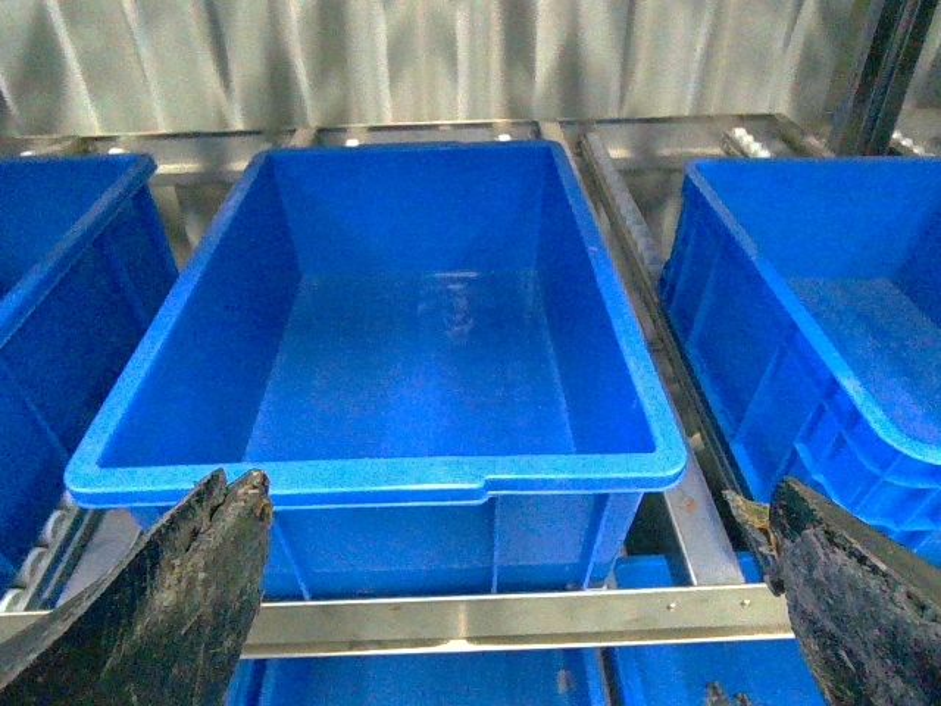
| gripper tip distance to the box near (368, 480) | 8.8 inches |
